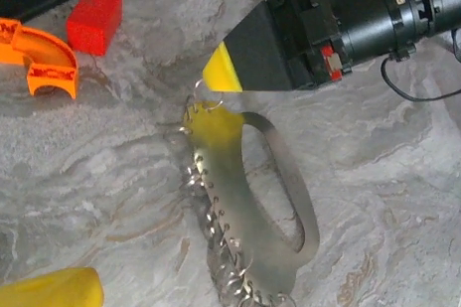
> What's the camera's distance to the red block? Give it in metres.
0.331 m
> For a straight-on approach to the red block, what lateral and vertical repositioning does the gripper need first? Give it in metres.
left 0.169 m, up 0.027 m
